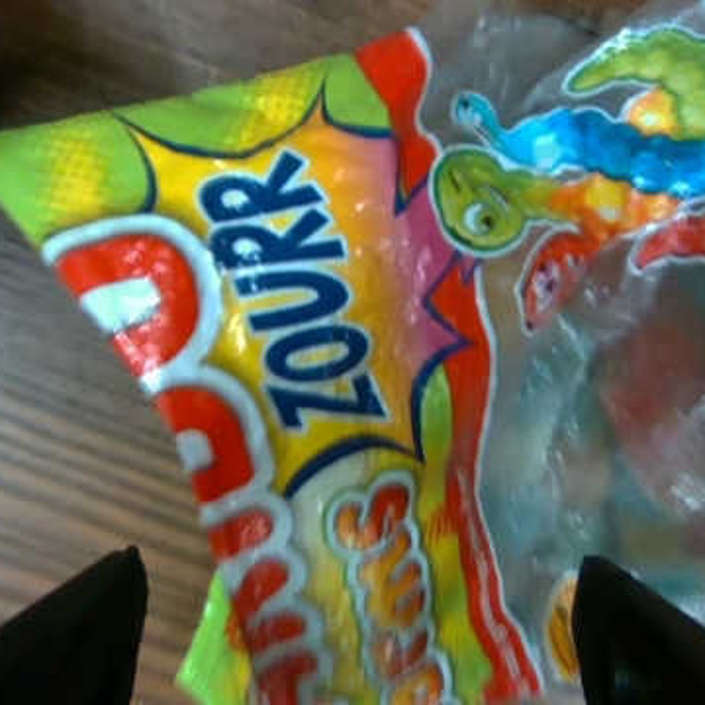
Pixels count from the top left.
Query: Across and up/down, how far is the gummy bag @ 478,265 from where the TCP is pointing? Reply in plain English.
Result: Shift 0.019 m to the right and 0.042 m up.
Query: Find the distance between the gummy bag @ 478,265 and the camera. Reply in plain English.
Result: 0.099 m from the camera.
